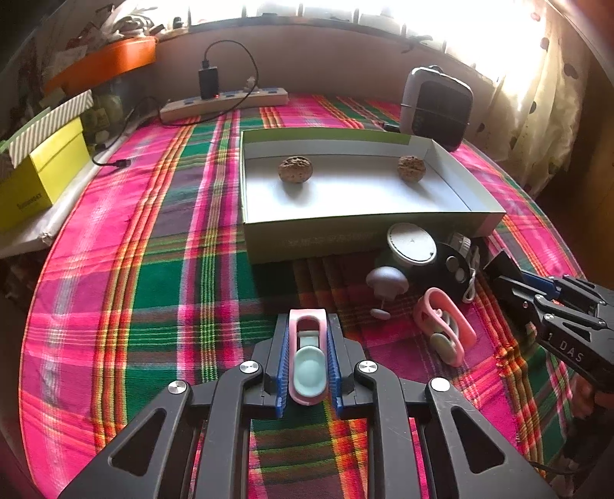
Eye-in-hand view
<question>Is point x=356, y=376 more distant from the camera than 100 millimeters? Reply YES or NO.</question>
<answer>NO</answer>
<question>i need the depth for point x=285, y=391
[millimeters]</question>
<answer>74 millimeters</answer>
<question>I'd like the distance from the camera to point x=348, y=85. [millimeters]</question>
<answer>487 millimeters</answer>
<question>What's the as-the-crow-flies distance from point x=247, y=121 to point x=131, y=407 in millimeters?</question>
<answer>384 millimeters</answer>
